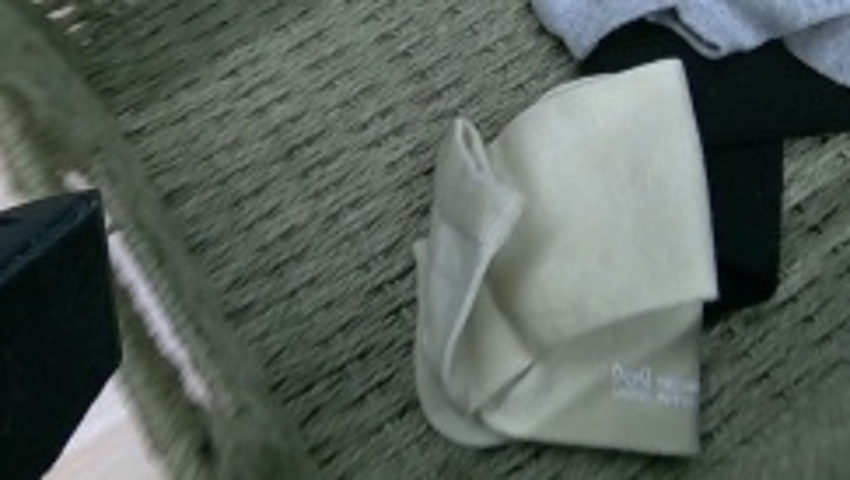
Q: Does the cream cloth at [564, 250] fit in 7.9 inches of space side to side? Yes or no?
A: Yes
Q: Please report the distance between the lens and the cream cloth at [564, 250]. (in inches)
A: 8.9 inches.
